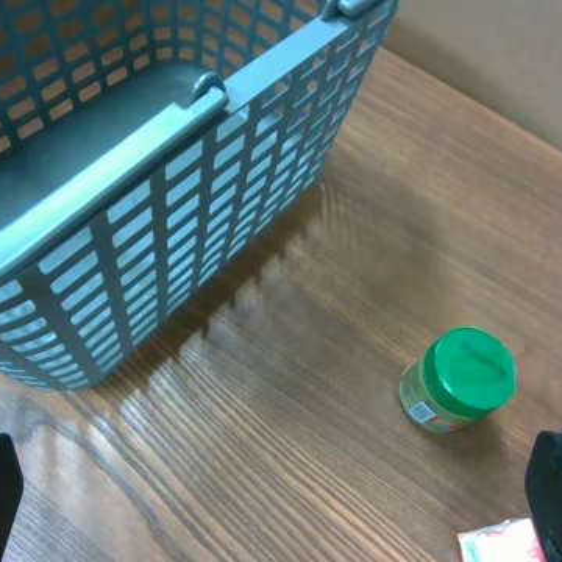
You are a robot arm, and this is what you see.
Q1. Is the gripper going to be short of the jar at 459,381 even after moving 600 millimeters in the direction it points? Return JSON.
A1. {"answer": false}

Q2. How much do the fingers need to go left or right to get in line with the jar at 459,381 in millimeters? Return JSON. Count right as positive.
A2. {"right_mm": 136}

